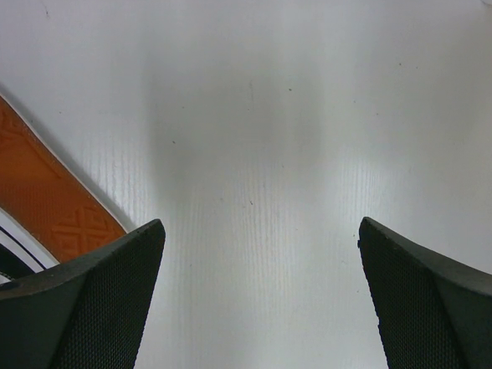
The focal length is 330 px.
**Question:** How far should the end effector advance along its axis to be level with the orange-brown sole seen at [33, 187]? Use cm. No need to be exact. Digits only.
**Answer:** 6

**Question:** From the jaws, how far left or right is the orange-brown sole seen at [33, 187]? Use cm. No need to be exact.
**Answer:** 15 left

